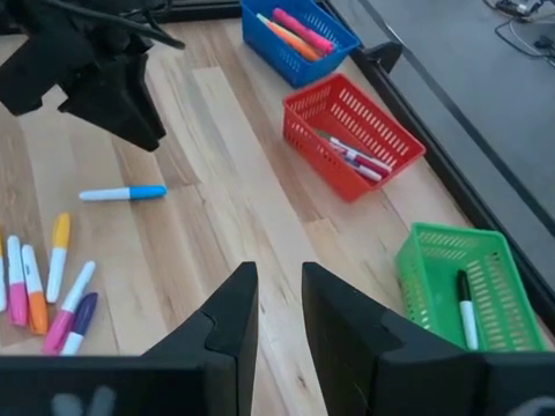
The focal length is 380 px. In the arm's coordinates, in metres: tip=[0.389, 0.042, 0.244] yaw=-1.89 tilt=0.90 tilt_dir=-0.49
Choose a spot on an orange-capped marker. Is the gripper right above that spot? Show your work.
Orange-capped marker: pixel (37, 301)
Where the gripper would land: (195, 375)
Error right in the image ≈ -0.142 m
Error up in the image ≈ 0.056 m
Image right, in the arm's axes = (cos(yaw), sin(yaw)) = (cos(-1.89), sin(-1.89)) = (-0.314, -0.949)
Image up, in the arm's axes = (-sin(yaw), cos(yaw)) = (0.949, -0.314)
Move = error right × image right + error up × image up = -0.142 × (-0.314, -0.949) + 0.056 × (0.949, -0.314) = (0.098, 0.117) m
Target = tip + move = (0.389, 0.042) + (0.098, 0.117) = (0.487, 0.159) m
Length of the move = √(0.098² + 0.117²) = 0.153 m
Lined up (within 0.02 m)? 0.153 ≥ 0.02, so no
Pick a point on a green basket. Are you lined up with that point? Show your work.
Green basket: pixel (443, 249)
Where the gripper would land: (195, 375)
Error right in the image ≈ 0.269 m
Error up in the image ≈ 0.134 m
Image right, in the arm's axes = (cos(yaw), sin(yaw)) = (cos(-1.89), sin(-1.89)) = (-0.314, -0.949)
Image up, in the arm's axes = (-sin(yaw), cos(yaw)) = (0.949, -0.314)
Move = error right × image right + error up × image up = 0.269 × (-0.314, -0.949) + 0.134 × (0.949, -0.314) = (0.043, -0.297) m
Target = tip + move = (0.389, 0.042) + (0.043, -0.297) = (0.432, -0.255) m
Length of the move = √(0.043² + (-0.297)²) = 0.300 m
Lined up (within 0.02 m)? 0.300 ≥ 0.02, so no
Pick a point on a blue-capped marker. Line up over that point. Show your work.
Blue-capped marker: pixel (86, 307)
Where the gripper would land: (195, 375)
Error right in the image ≈ -0.100 m
Error up in the image ≈ 0.052 m
Image right, in the arm's axes = (cos(yaw), sin(yaw)) = (cos(-1.89), sin(-1.89)) = (-0.314, -0.949)
Image up, in the arm's axes = (-sin(yaw), cos(yaw)) = (0.949, -0.314)
Move = error right × image right + error up × image up = -0.100 × (-0.314, -0.949) + 0.052 × (0.949, -0.314) = (0.081, 0.079) m
Target = tip + move = (0.389, 0.042) + (0.081, 0.079) = (0.470, 0.121) m
Length of the move = √(0.081² + 0.079²) = 0.113 m
Lined up to begin with (within 0.02 m)? 0.113 ≥ 0.02, so no
